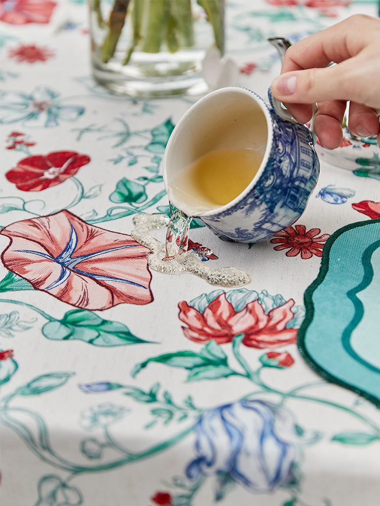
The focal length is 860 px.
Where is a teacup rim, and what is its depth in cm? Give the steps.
Pixel: (266, 152)
Endpoints: (213, 215), (243, 87)
Apparent size = √((243 - 213)² + (215 - 87)²) = 131 px
Actual size ≈ 7.0 cm
Depth = focal length · actual size / apparent size = 860 · 7.0 / 131 = 46.0 cm
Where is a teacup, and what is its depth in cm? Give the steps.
Pixel: (227, 142)
Endpoints: (183, 117), (301, 212)
Apparent size = √((301 - 183)² + (212 - 117)²) = 151 px
Actual size ≈ 8.5 cm
Depth = focal length · actual size / apparent size = 860 · 8.5 / 151 = 48.4 cm
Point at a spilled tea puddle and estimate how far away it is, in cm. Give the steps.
Pixel: (181, 256)
Endpoints: (134, 229), (238, 286)
Apparent size = √((238 - 134)² + (286 - 229)²) = 119 px
Actual size ≈ 6.8 cm
Depth = focal length · actual size / apparent size = 860 · 6.8 / 119 = 49.1 cm
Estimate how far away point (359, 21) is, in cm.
48.2
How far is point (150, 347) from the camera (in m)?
0.437
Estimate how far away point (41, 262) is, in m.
0.495
